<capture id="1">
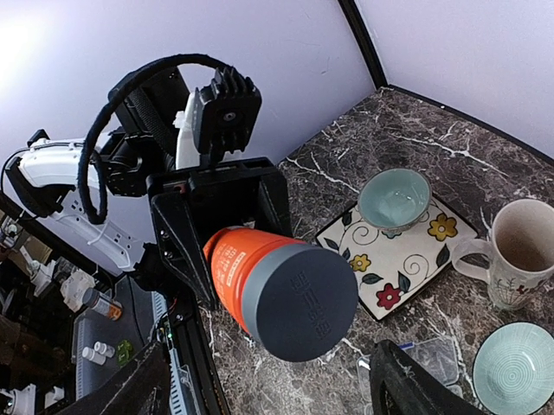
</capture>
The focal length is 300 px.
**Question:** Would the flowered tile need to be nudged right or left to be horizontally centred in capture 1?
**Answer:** left

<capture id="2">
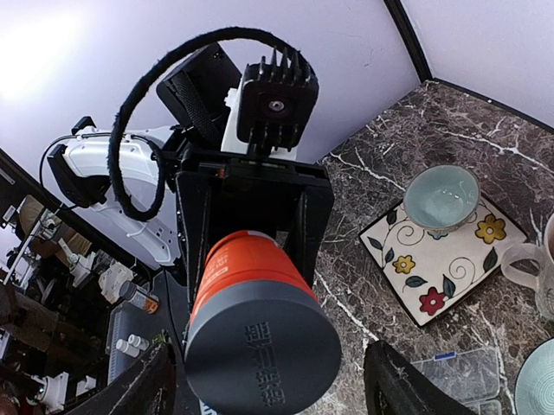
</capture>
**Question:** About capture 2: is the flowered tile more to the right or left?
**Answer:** right

